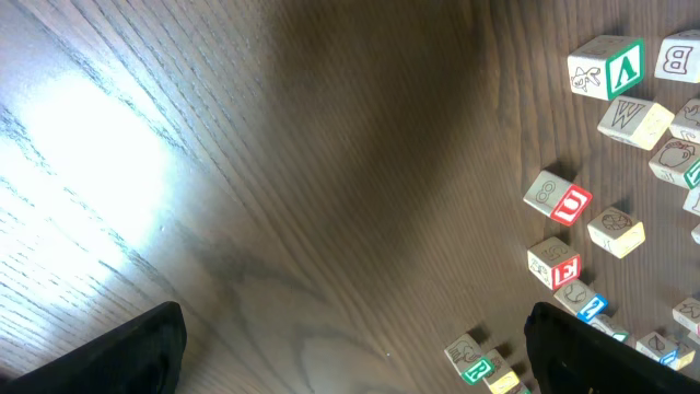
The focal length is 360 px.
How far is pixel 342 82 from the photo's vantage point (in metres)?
0.212

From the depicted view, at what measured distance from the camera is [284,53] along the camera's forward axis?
0.639 feet

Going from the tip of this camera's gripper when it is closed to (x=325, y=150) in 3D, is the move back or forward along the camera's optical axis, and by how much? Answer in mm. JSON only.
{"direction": "forward", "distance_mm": 132}

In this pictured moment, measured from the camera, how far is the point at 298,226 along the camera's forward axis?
24.7cm

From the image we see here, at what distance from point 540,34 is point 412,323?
255mm

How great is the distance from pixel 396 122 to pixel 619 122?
184mm

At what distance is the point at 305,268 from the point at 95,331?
0.146 metres

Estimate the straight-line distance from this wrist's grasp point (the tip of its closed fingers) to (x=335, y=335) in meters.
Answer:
0.227

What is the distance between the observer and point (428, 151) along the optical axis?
9.87 inches

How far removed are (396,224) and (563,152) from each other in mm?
153

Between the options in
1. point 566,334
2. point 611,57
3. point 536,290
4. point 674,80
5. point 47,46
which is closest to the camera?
point 566,334

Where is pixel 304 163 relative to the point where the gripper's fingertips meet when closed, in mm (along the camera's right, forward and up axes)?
(-30, 132, 56)

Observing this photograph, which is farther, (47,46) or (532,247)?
(532,247)

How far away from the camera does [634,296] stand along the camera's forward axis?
431 millimetres

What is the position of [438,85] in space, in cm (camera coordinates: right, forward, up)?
(5.6, 23.1, 7.3)

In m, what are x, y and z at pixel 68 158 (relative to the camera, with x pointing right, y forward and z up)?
(-0.151, 0.187, 0.021)

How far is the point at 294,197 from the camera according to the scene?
23.6cm

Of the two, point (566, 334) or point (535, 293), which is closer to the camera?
point (566, 334)

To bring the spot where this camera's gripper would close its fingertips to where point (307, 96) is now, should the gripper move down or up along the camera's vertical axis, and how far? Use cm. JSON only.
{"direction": "up", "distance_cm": 9.3}

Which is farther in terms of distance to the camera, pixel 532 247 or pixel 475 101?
pixel 532 247

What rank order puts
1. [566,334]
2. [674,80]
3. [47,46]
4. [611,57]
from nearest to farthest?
[566,334] < [47,46] < [611,57] < [674,80]

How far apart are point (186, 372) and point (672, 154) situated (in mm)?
455

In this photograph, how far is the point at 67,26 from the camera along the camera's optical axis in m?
0.163

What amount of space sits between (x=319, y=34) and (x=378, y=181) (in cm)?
10.2

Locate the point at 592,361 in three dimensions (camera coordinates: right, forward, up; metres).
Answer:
(0.047, 0.069, -0.032)

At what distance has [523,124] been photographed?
265 millimetres

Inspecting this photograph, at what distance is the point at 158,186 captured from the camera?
0.680 ft
